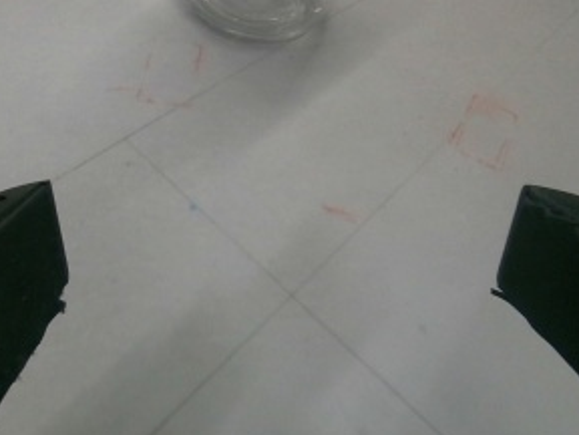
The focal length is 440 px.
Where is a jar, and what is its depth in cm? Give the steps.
Location: (262, 15)
Edges: (202, 19), (320, 19)
Apparent span = 320 - 202 = 118 px
Physical span ≈ 6.3 cm
Distance from the camera = focal length * physical span / apparent span = 440 * 6.3 / 118 = 23.5 cm
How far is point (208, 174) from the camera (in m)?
0.17
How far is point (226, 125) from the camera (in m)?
0.18
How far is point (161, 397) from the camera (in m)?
0.13
